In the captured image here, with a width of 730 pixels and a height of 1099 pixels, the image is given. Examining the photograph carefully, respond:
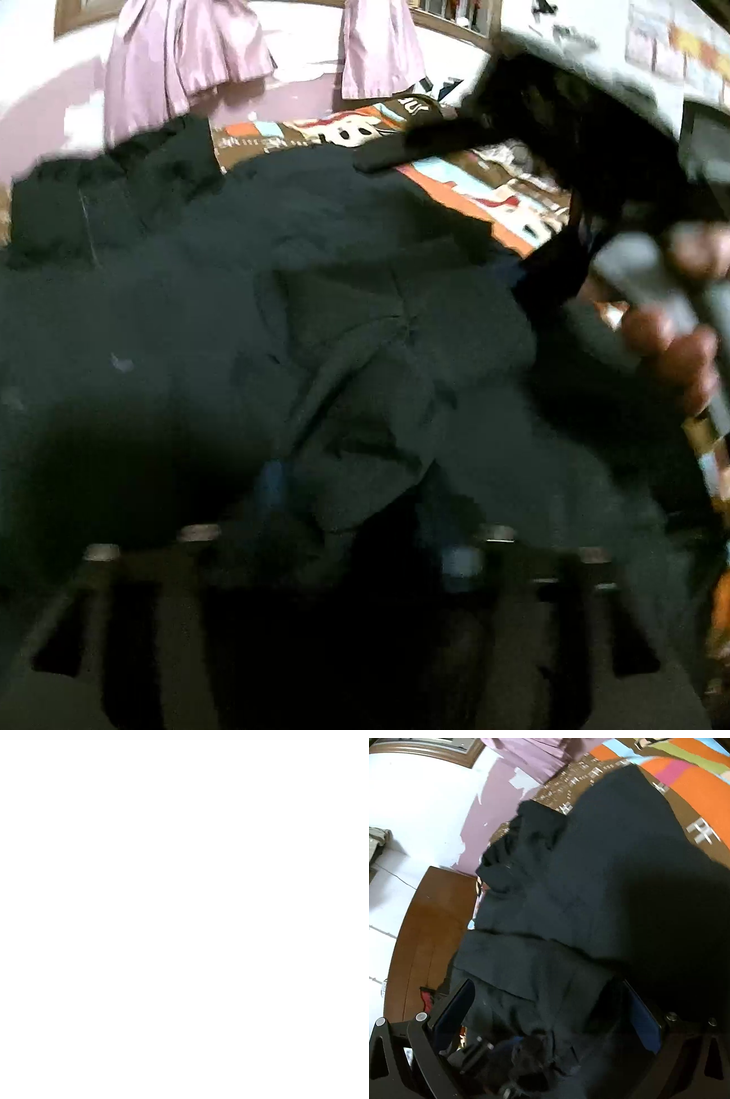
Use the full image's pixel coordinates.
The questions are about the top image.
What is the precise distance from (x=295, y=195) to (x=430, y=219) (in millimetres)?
109

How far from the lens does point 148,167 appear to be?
0.221 meters

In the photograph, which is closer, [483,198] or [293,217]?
[293,217]

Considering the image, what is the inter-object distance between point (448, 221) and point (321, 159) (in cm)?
15.7

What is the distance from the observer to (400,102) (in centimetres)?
89.5

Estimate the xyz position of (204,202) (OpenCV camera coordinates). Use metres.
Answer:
(-0.142, -0.149, 0.261)

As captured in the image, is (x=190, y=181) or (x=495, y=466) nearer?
(x=495, y=466)

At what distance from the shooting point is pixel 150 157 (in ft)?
0.722

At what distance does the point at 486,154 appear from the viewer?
2.929 ft

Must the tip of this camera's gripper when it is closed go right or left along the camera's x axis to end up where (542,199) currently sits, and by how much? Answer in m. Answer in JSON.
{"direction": "right", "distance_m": 0.456}

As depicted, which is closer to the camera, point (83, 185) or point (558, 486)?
point (558, 486)

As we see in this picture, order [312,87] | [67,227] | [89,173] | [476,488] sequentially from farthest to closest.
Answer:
[312,87] > [89,173] > [67,227] > [476,488]

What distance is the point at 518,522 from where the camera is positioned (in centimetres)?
12.3

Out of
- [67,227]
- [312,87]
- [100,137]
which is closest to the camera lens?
[67,227]

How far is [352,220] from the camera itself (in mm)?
232

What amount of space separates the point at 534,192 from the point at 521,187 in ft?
0.123

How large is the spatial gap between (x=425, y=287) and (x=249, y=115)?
1.038 meters

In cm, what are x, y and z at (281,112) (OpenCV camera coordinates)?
(-25.1, -80.7, 85.5)

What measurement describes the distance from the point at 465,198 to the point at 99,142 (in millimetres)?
913

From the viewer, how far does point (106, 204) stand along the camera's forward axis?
8.41 inches

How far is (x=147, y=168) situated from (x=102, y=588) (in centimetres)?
31.3

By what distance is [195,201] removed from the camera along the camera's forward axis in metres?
0.262

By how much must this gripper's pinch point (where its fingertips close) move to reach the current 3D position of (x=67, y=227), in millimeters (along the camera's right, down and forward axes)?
(-238, -161, 61)

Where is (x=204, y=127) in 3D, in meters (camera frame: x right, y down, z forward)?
(-0.149, -0.232, 0.247)

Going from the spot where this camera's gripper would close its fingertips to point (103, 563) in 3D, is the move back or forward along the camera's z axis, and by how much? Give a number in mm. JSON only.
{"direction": "back", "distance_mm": 76}

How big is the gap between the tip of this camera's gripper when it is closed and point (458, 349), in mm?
70

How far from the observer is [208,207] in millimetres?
253
